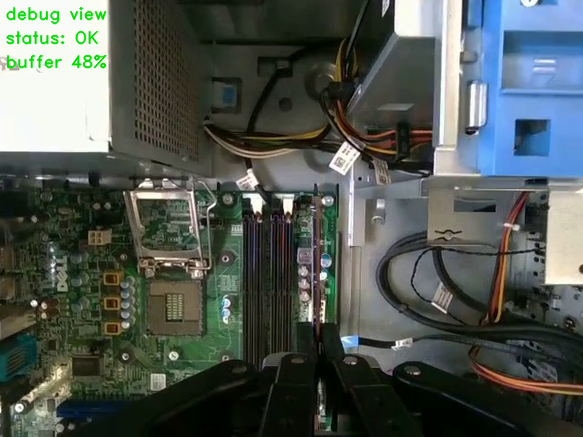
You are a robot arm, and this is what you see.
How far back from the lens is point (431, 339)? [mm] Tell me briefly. Estimated at 255 mm.
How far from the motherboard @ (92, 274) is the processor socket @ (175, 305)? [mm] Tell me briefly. Best guess: 65 mm.
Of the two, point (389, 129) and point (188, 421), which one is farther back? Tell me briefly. Probably point (389, 129).
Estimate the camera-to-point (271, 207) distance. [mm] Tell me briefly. Around 246 mm.
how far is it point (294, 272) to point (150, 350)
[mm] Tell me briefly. That's roughly 123 mm.
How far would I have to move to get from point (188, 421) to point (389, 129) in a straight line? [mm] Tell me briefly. Best guess: 219 mm.
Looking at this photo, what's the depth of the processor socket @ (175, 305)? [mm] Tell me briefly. Depth: 263 mm.
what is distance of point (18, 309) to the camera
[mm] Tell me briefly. About 257 mm.
